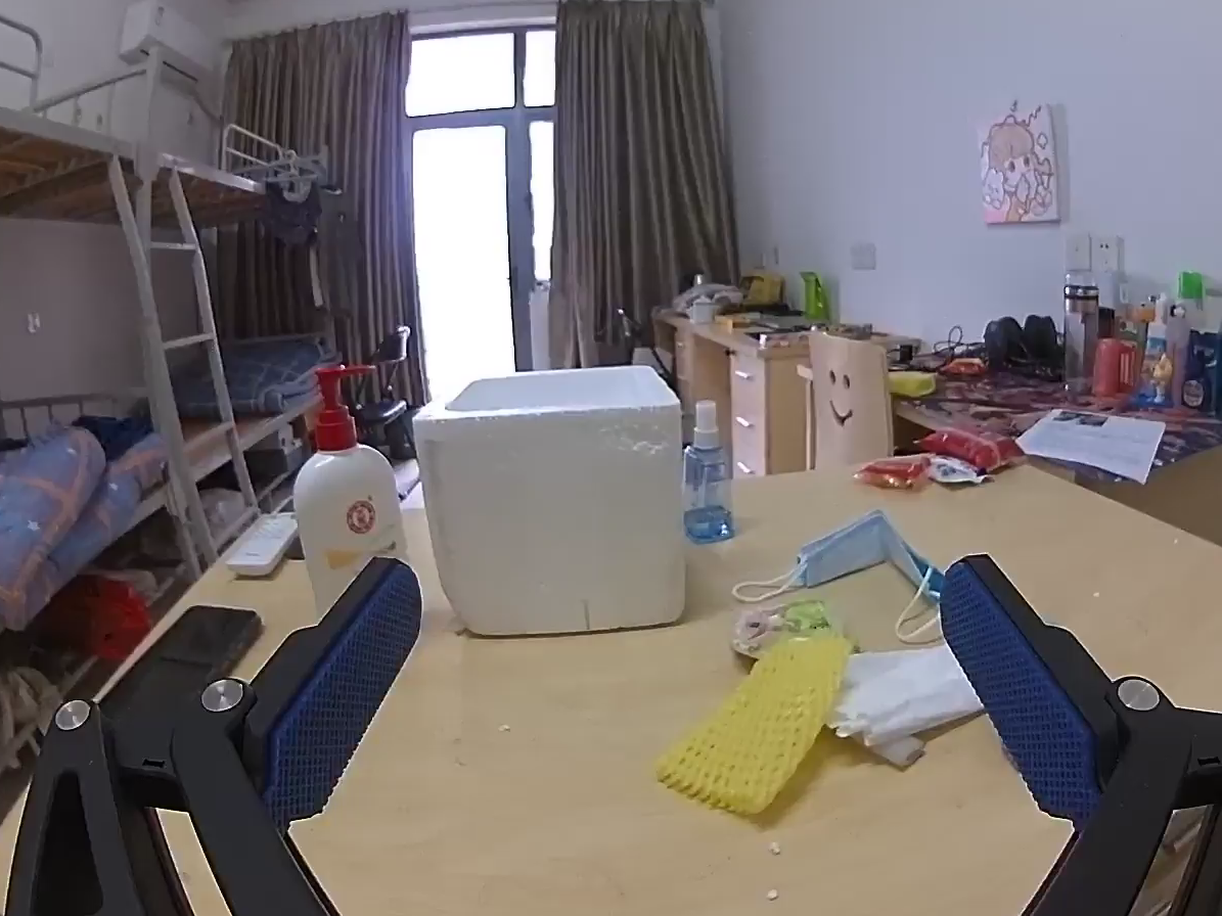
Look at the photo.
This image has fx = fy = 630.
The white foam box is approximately 16.9 centimetres in width.
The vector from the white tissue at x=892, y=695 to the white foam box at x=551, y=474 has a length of 24.6 centimetres.
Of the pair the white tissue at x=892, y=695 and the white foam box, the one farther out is the white foam box.
